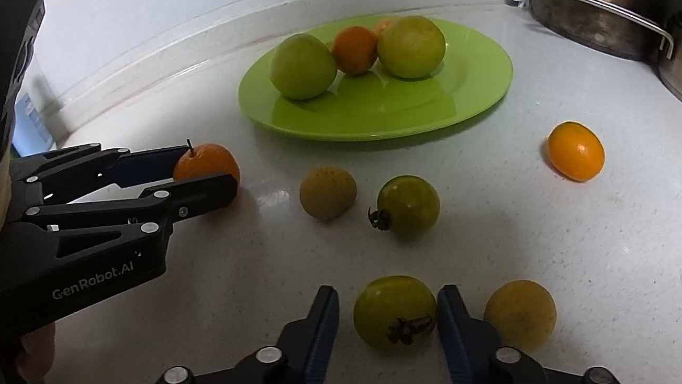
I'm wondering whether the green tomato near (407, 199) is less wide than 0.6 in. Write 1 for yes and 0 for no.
0
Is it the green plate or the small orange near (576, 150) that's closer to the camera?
The small orange.
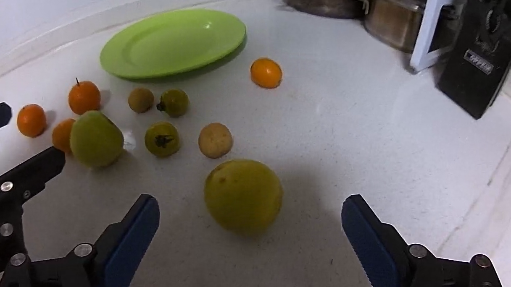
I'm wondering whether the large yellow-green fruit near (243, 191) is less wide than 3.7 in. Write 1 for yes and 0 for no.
1
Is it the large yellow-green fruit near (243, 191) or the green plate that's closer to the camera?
The large yellow-green fruit.
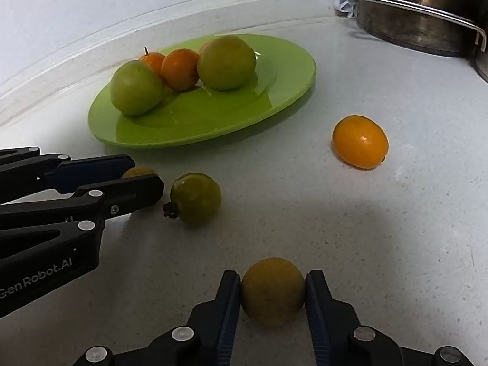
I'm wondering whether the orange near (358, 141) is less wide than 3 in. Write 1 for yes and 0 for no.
1
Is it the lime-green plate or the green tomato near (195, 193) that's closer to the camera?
The green tomato.
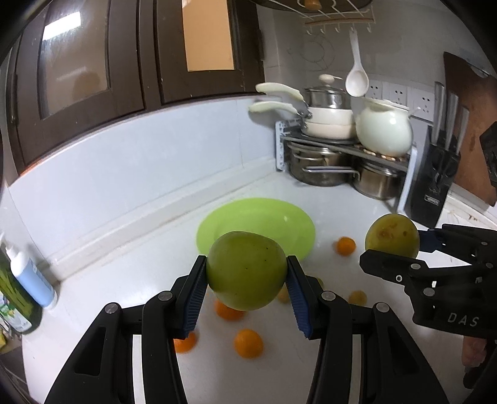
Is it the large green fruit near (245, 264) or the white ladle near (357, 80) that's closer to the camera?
The large green fruit.
